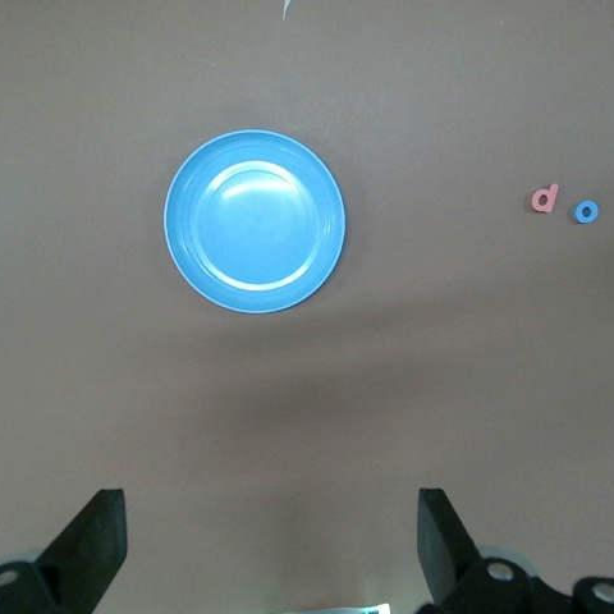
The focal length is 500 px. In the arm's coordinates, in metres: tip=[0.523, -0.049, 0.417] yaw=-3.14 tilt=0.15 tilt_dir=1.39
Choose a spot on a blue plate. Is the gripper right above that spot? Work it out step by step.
Blue plate: pixel (253, 207)
Where the gripper would land: (305, 282)
Error right in the picture ≈ -0.056 m
Error up in the picture ≈ 0.084 m
Picture right, in the arm's axes = (cos(yaw), sin(yaw)) = (cos(-3.14), sin(-3.14)) = (-1.000, -0.002)
Picture up, in the arm's axes = (-sin(yaw), cos(yaw)) = (0.002, -1.000)
Move = error right * picture right + error up * picture up = -0.056 * (-1.000, -0.002) + 0.084 * (0.002, -1.000) = (0.056, -0.084) m
New position = tip + move = (0.523, -0.049) + (0.056, -0.084) = (0.579, -0.133) m
Distance to move = sqrt(0.056^2 + (-0.084)^2) = 0.101 m
Lined up (within 0.02 m)? 0.101 >= 0.02, so no
